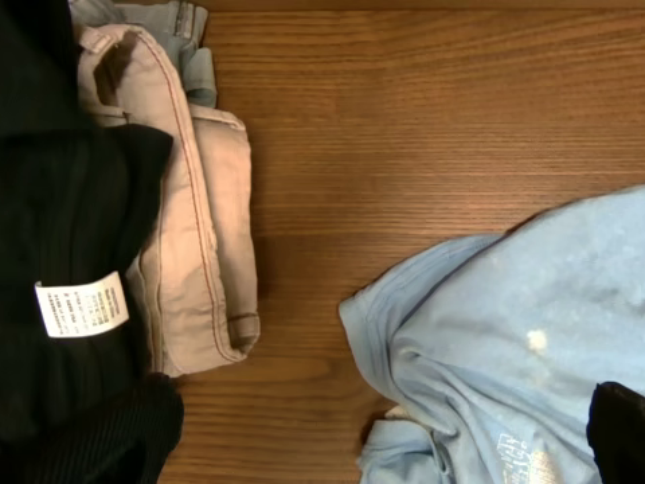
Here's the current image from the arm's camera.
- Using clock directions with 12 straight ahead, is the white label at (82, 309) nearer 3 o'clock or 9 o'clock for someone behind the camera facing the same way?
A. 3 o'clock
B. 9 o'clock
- B
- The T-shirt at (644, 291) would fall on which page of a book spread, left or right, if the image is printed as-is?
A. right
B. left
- A
